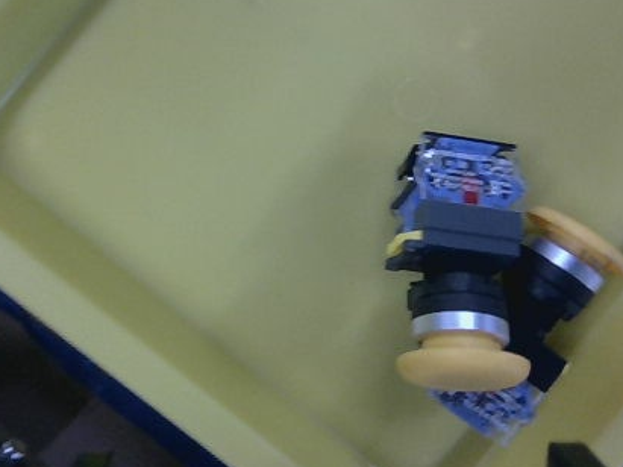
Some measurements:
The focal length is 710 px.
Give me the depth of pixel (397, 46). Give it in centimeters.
26 centimeters.

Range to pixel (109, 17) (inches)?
Approximately 10 inches.

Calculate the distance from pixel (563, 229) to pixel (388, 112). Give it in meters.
Estimated: 0.08 meters.

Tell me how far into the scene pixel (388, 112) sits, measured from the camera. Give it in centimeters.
I'd estimate 26 centimeters.

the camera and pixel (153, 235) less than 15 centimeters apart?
no

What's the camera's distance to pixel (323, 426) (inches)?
The depth is 11 inches.

